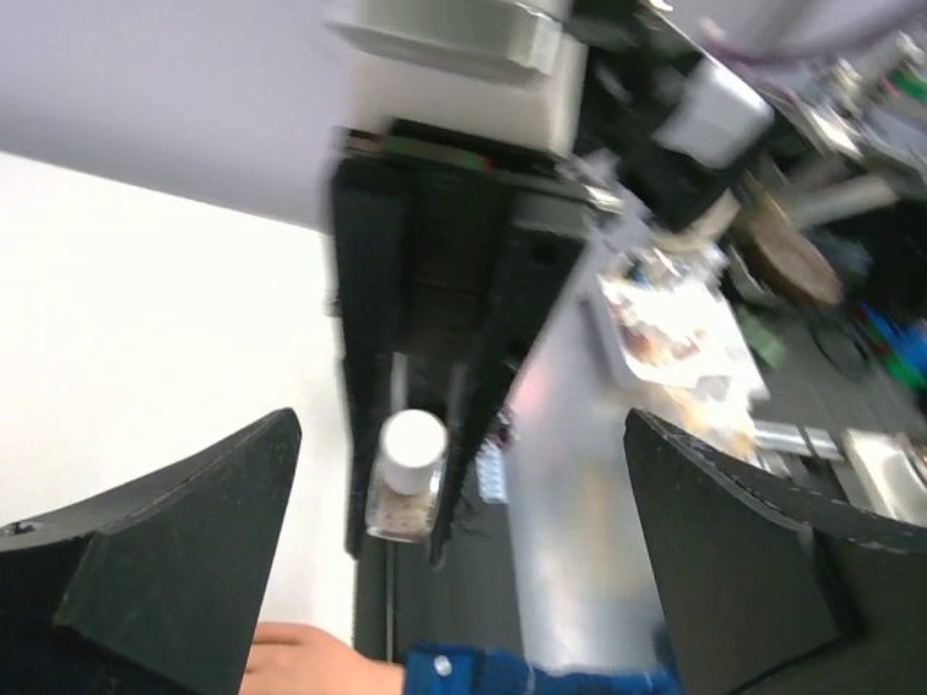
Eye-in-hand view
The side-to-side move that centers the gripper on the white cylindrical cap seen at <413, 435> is thirteen millimetres left.
